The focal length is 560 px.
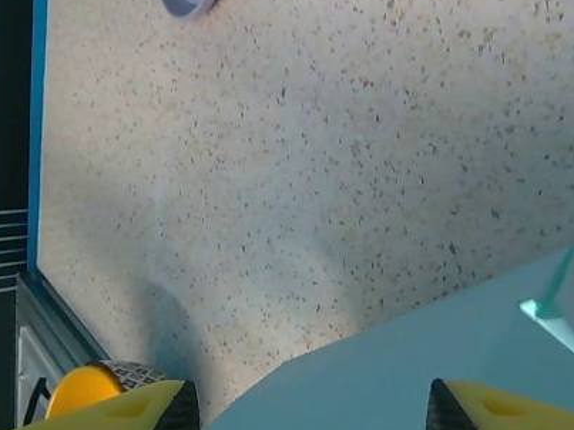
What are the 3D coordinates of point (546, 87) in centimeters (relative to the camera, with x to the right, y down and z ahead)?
(9.9, -4.9, 20.9)

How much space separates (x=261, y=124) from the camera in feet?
1.113

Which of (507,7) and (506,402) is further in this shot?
(507,7)

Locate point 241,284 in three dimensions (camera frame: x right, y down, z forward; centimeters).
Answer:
(-3.0, 4.5, 37.0)

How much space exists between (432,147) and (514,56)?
0.053 meters

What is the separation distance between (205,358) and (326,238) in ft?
0.532

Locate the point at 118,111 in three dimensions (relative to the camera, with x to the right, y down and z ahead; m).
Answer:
(-0.144, -0.089, 0.483)

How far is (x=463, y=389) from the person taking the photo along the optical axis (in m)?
0.083

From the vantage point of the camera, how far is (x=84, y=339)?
597 millimetres

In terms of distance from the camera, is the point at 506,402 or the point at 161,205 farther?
the point at 161,205

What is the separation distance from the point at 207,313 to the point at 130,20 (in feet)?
0.800

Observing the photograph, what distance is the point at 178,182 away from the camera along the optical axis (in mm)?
418

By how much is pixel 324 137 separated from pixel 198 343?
20.0 cm

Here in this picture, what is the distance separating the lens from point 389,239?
27.4 cm

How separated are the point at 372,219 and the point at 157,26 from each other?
0.245m

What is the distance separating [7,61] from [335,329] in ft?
1.790

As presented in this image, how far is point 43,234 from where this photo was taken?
0.661 meters

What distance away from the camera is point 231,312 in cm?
38.2

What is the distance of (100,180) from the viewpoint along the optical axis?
524 millimetres

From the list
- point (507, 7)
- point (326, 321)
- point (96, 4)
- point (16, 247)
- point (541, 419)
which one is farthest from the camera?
point (16, 247)

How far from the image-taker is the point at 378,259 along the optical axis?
0.921 feet

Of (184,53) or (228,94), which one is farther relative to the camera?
(184,53)

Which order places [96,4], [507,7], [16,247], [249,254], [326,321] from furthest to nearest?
[16,247]
[96,4]
[249,254]
[326,321]
[507,7]
